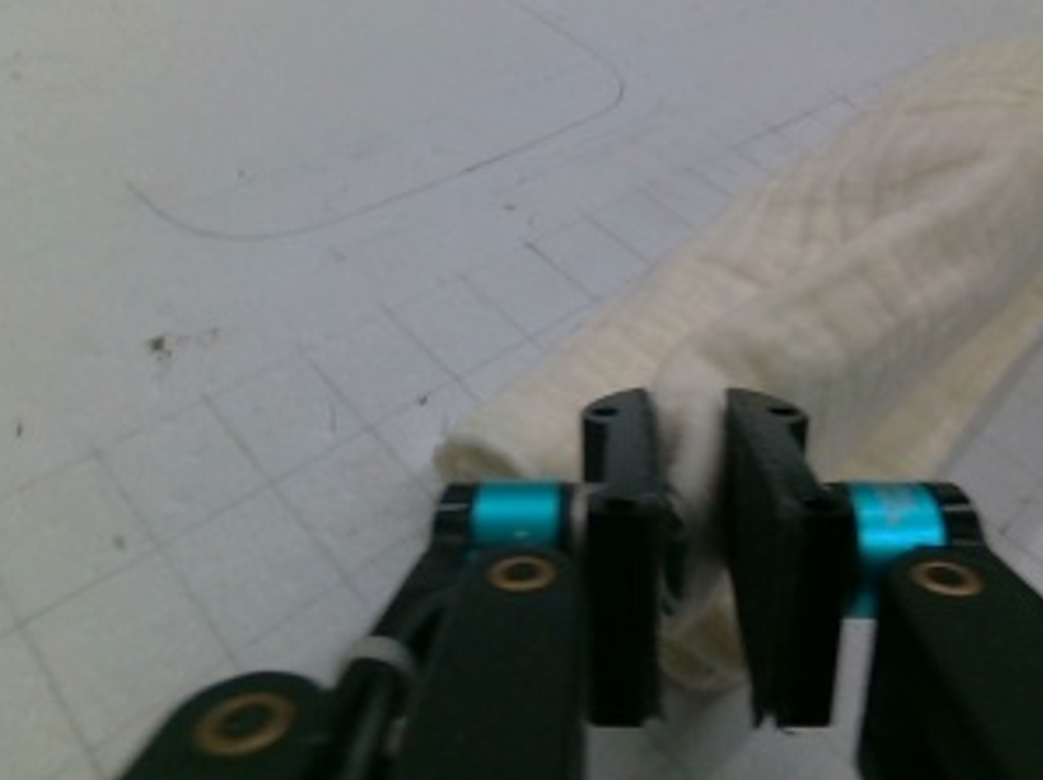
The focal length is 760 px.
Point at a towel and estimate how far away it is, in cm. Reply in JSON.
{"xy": [866, 288], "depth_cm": 13.2}
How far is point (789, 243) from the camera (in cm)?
15.1
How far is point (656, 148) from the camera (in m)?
0.22
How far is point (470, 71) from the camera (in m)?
0.23
